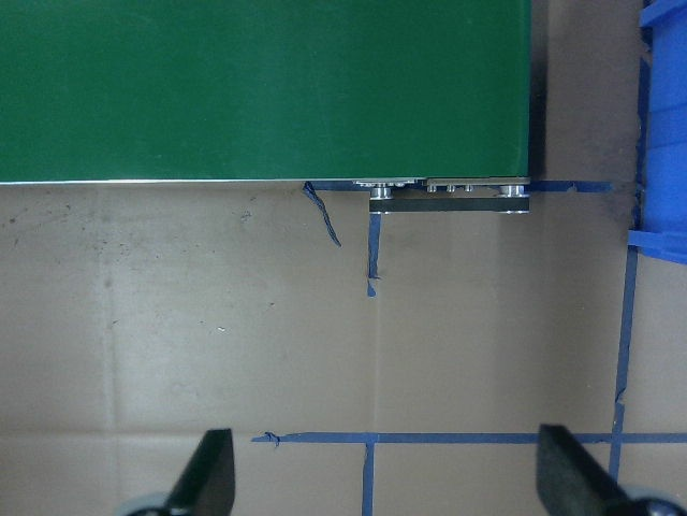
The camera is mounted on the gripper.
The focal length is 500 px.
greater camera distance (point (x=140, y=218), point (x=319, y=169)): point (x=140, y=218)
point (x=129, y=36) depth value: 37 cm
range to point (x=45, y=166): 38 cm
